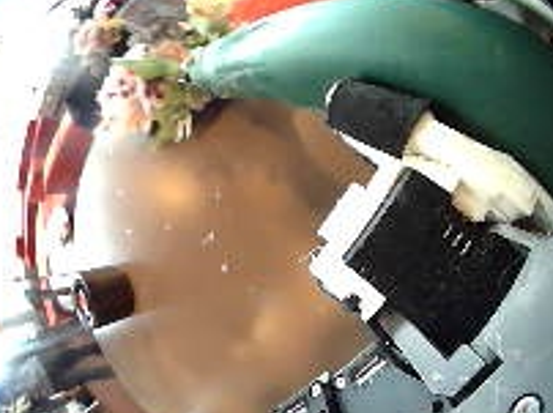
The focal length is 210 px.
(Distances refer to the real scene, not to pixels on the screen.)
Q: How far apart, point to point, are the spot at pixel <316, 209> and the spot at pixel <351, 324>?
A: 13.7cm
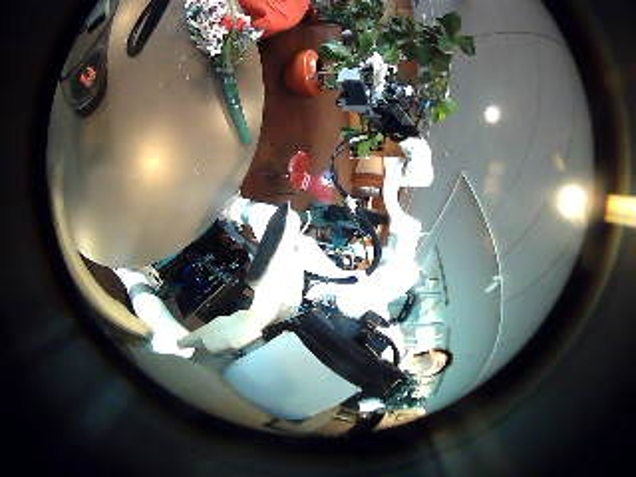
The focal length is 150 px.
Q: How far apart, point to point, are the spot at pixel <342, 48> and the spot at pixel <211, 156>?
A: 99.1cm
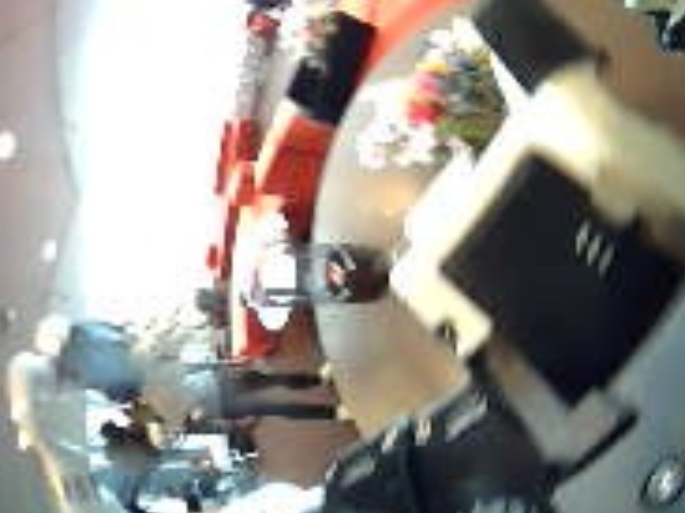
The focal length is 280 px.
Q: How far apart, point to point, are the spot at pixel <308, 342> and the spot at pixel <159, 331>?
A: 240.4cm
